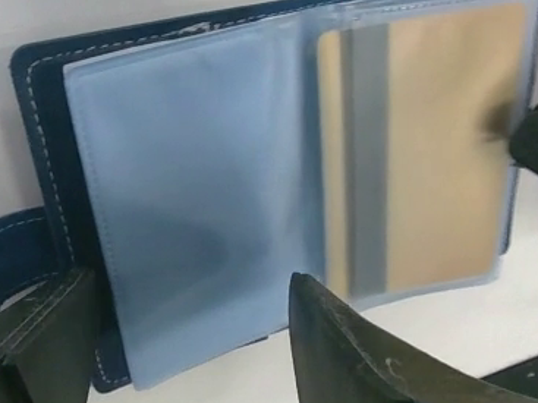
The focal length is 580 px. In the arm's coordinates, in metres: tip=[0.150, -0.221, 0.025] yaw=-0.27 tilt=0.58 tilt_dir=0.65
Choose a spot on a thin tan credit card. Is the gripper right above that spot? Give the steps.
Thin tan credit card: pixel (418, 93)
Spot straight below the gripper: (181, 264)
Gap right in the picture ≈ 0.072 m
Gap up in the picture ≈ 0.042 m
Picture right, in the arm's axes = (cos(yaw), sin(yaw)) = (cos(-0.27), sin(-0.27)) = (0.964, -0.267)
Picture up, in the arm's axes = (-sin(yaw), cos(yaw)) = (0.267, 0.964)
Move = gap right * picture right + gap up * picture up = 0.072 * (0.964, -0.267) + 0.042 * (0.267, 0.964) = (0.081, 0.021) m
Goal = tip + move = (0.150, -0.221) + (0.081, 0.021) = (0.231, -0.200) m
Length of the move = sqrt(0.081^2 + 0.021^2) = 0.084 m
Lined up (within 0.02 m)? 0.084 >= 0.02, so no
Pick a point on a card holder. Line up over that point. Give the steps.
Card holder: pixel (175, 131)
Spot straight below the gripper: (181, 264)
Gap right in the picture ≈ -0.001 m
Gap up in the picture ≈ 0.038 m
Picture right, in the arm's axes = (cos(yaw), sin(yaw)) = (cos(-0.27), sin(-0.27)) = (0.964, -0.267)
Picture up, in the arm's axes = (-sin(yaw), cos(yaw)) = (0.267, 0.964)
Move = gap right * picture right + gap up * picture up = -0.001 * (0.964, -0.267) + 0.038 * (0.267, 0.964) = (0.009, 0.037) m
Goal = tip + move = (0.150, -0.221) + (0.009, 0.037) = (0.159, -0.184) m
Length of the move = sqrt(0.009^2 + 0.037^2) = 0.038 m
Lined up already (within 0.02 m)? 0.038 >= 0.02, so no
